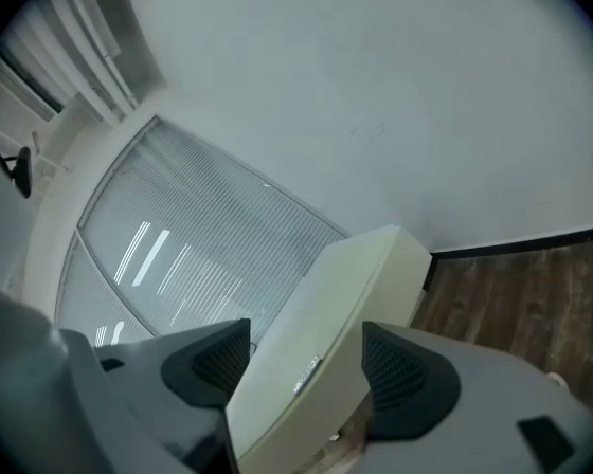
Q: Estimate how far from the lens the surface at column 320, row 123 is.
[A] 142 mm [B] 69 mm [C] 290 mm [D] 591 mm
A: D
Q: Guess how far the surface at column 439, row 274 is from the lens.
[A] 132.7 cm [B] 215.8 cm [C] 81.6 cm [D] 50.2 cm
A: C
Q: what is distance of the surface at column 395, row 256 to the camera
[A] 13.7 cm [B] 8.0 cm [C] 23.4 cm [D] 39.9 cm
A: A
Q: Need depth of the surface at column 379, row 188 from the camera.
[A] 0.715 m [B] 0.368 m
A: A
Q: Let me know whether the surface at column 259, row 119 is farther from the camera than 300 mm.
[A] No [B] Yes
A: B
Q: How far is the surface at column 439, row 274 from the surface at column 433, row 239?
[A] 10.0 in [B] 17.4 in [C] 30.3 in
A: A
